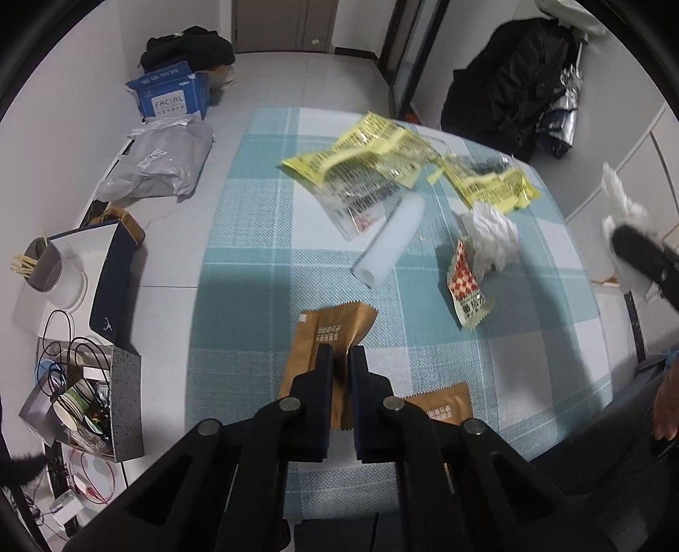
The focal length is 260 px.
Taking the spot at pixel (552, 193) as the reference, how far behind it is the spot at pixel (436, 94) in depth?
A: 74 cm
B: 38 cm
B: 38 cm
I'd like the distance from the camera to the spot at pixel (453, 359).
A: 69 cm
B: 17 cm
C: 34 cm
B: 17 cm
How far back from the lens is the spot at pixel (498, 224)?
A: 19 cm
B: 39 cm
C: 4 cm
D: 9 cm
A: 19 cm
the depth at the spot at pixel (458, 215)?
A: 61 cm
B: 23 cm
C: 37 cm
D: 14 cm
B: 23 cm
